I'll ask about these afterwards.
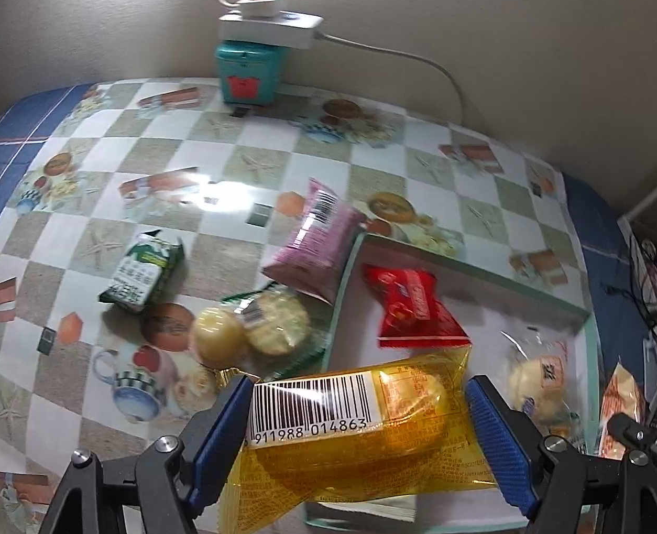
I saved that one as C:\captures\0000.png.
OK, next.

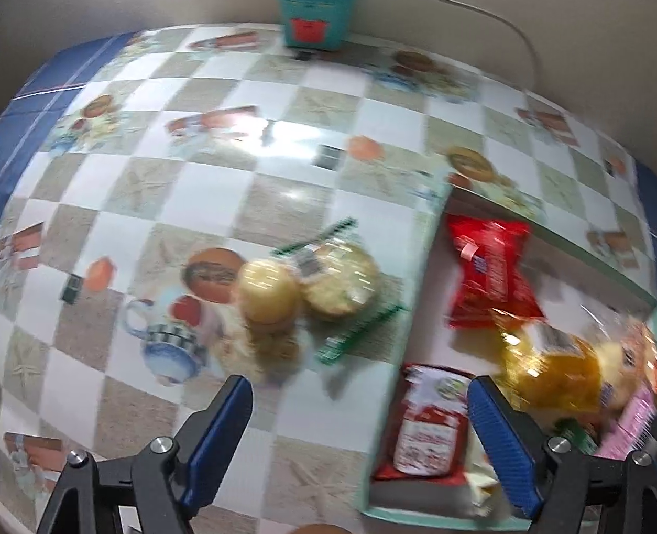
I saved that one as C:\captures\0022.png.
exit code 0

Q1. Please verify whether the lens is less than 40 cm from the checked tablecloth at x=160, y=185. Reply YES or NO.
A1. YES

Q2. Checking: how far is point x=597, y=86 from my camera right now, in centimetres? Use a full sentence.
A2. Measured from the camera, point x=597, y=86 is 29 cm away.

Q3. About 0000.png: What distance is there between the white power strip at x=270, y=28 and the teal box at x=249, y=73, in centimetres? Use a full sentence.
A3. The straight-line distance between the white power strip at x=270, y=28 and the teal box at x=249, y=73 is 6 cm.

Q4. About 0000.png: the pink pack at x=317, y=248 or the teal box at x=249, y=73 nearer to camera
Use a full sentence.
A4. Comparing the pink pack at x=317, y=248 and the teal box at x=249, y=73, the smaller distance from the camera belongs to the pink pack.

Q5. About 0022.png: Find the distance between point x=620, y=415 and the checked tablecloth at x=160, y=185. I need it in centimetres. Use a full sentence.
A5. The actual distance between point x=620, y=415 and the checked tablecloth at x=160, y=185 is close to 44 cm.

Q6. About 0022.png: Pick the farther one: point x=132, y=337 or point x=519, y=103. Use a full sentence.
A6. Of point x=132, y=337 and point x=519, y=103, the one with the larger depth is point x=519, y=103.

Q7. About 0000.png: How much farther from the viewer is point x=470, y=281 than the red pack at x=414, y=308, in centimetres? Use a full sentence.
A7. With the red pack at x=414, y=308 set to zero depth, point x=470, y=281 sits at 6 cm.

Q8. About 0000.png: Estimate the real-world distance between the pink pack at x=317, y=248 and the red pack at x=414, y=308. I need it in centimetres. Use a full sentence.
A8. The pink pack at x=317, y=248 and the red pack at x=414, y=308 sit about 9 cm from each other.

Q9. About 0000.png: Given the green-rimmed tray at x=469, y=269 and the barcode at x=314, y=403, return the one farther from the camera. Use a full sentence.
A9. Comparing the green-rimmed tray at x=469, y=269 with the barcode at x=314, y=403, the object at greater depth is the green-rimmed tray.

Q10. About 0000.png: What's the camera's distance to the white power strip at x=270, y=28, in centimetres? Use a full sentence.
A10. Seen from the camera, the white power strip at x=270, y=28 lies at a depth of 29 cm.

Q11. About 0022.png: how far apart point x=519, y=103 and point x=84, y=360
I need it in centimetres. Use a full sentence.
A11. In the real scene, point x=519, y=103 and point x=84, y=360 are separated by 53 cm, point to point.

